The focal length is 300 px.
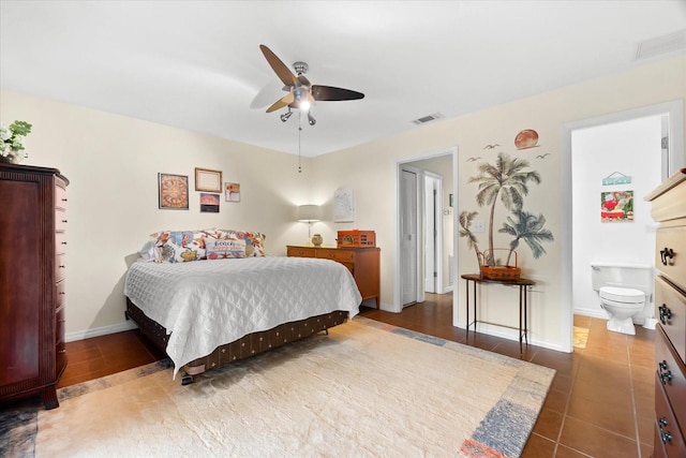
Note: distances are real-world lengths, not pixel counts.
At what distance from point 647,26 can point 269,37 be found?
2.44 m

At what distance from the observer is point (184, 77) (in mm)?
2514

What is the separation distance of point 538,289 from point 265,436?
107 inches

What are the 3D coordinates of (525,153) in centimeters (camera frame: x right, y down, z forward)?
(182, -75, 295)

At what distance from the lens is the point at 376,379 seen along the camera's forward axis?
2.19 meters

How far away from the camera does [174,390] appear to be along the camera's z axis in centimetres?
203

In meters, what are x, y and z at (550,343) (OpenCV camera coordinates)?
(1.96, 1.09, 2.81)

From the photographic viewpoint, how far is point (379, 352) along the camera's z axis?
2.68 m

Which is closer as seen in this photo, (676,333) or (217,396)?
(676,333)

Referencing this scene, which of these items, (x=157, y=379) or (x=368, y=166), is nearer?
(x=157, y=379)

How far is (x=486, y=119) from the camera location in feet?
10.5

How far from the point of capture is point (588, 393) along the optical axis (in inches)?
79.8

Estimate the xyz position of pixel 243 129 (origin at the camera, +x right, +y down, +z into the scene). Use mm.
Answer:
(-1281, -1288, 3832)

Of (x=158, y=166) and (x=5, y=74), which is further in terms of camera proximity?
(x=158, y=166)

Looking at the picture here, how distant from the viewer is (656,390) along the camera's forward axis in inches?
46.5

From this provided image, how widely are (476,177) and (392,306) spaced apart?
6.56 ft

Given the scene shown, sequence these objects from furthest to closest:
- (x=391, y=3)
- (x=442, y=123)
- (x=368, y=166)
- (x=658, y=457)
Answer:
(x=368, y=166), (x=442, y=123), (x=391, y=3), (x=658, y=457)

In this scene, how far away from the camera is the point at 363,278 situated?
4.05 meters

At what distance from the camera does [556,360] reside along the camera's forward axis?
2.53m

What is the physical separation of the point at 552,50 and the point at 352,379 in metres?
2.81

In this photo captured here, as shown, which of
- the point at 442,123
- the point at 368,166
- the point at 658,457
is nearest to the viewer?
the point at 658,457

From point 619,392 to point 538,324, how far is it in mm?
873

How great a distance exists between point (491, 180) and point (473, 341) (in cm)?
168
